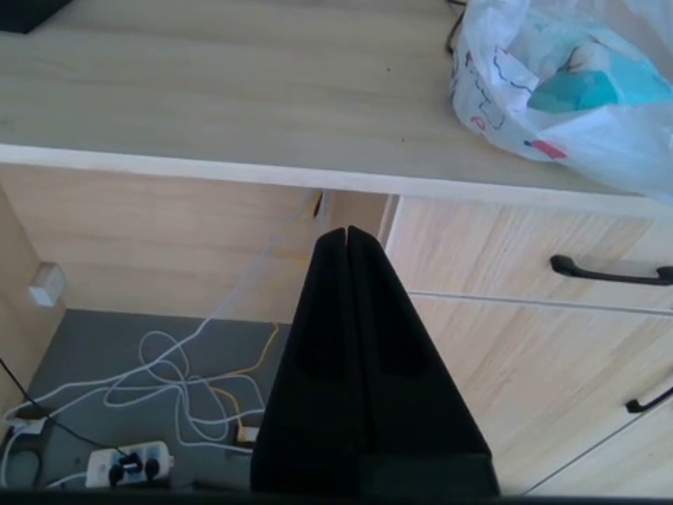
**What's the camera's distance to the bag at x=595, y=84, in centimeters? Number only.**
39.7

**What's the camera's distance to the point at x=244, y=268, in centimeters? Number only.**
121.7

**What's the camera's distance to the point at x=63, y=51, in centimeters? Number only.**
44.7

